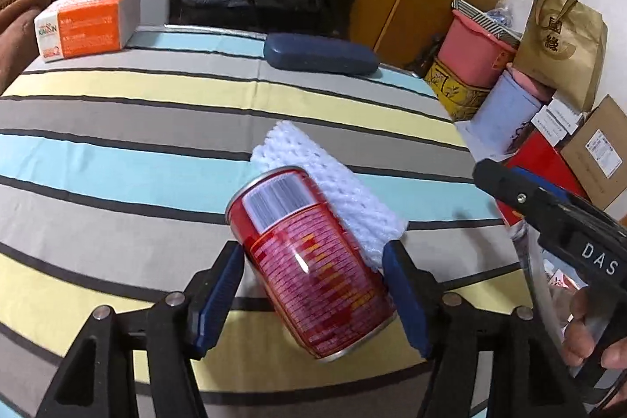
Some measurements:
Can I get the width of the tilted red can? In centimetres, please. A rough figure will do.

Roughly 4 cm.

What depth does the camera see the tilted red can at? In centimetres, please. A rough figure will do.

Roughly 10 cm.

